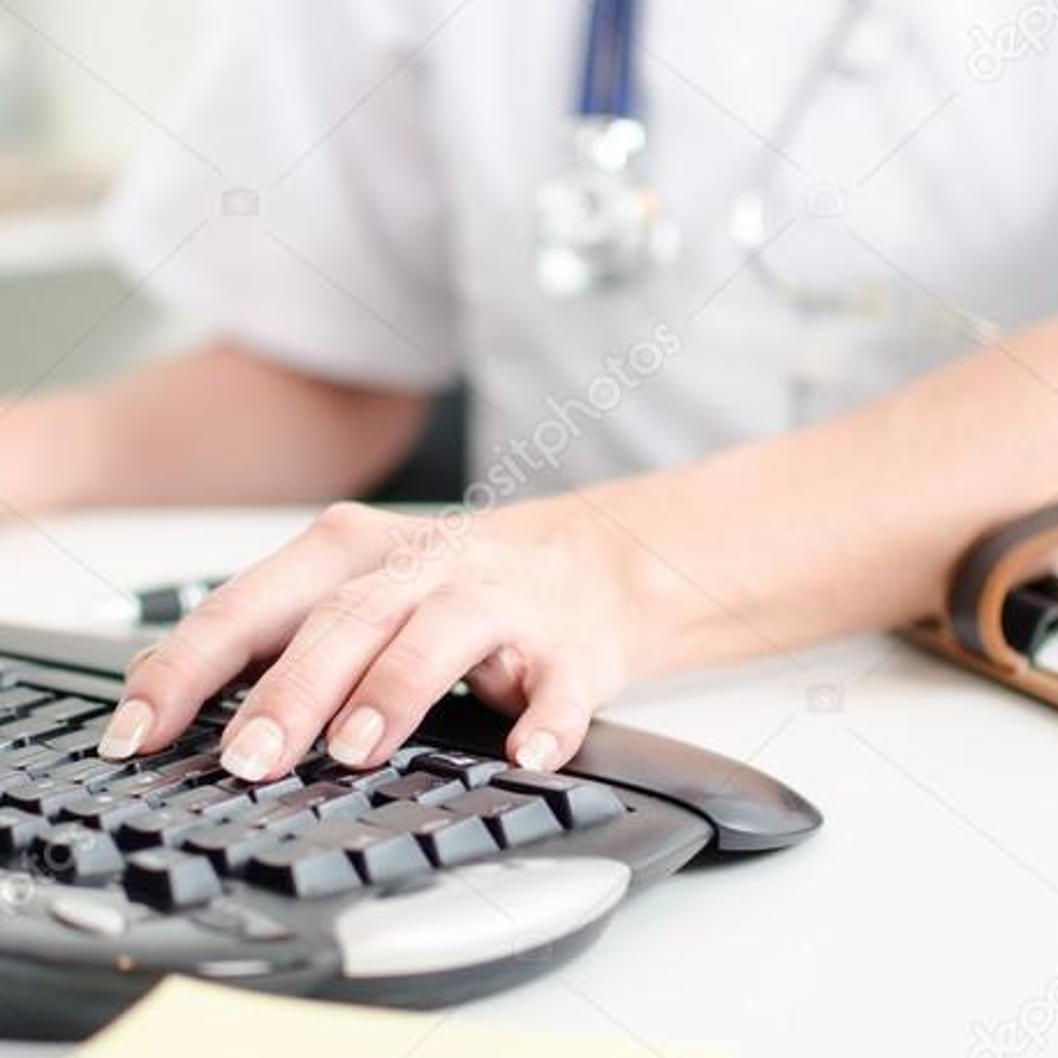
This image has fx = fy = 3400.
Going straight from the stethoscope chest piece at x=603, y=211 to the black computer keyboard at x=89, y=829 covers sixty-seven centimetres.
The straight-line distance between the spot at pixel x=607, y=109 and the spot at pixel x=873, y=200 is eleven centimetres.
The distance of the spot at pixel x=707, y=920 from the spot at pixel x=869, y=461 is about twenty-eight centimetres.
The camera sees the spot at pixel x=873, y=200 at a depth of one hundred thirty-three centimetres.
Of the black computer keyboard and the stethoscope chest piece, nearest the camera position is the black computer keyboard.
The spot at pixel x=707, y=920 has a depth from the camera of seventy-six centimetres.
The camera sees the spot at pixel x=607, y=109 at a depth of one hundred thirty-five centimetres.
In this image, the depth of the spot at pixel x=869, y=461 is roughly one hundred centimetres.
